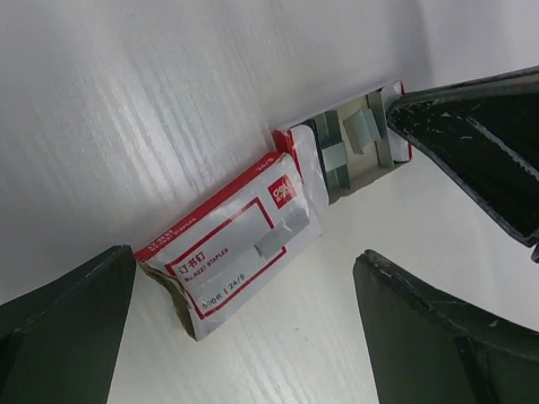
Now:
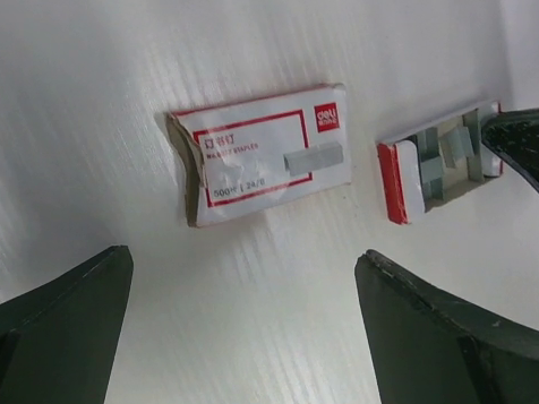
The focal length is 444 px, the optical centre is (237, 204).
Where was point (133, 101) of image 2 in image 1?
hidden
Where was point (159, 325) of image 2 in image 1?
out of view
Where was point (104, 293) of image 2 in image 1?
on the gripper
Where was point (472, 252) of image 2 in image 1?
hidden
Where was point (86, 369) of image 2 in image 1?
on the gripper
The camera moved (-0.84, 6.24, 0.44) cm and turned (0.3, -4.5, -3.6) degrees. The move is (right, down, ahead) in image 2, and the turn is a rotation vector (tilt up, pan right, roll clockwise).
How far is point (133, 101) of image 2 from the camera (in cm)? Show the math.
In image 1: hidden, so can't triangulate
Depth: about 14.4 cm
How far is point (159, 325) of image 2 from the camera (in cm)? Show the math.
In image 1: out of view, so can't triangulate
Depth: about 16.3 cm
